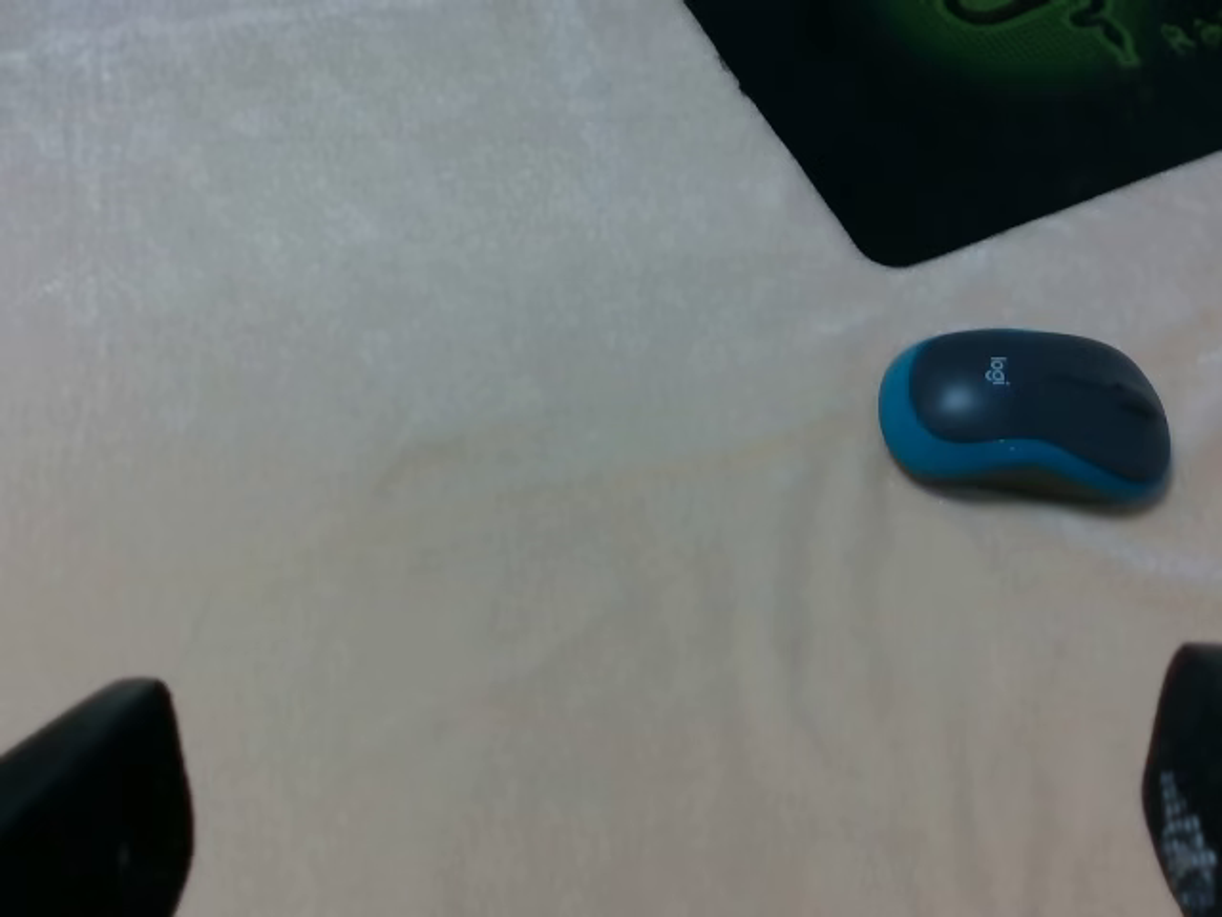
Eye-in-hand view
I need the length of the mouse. 0.094 m
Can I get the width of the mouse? 0.054 m
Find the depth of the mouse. 0.373 m
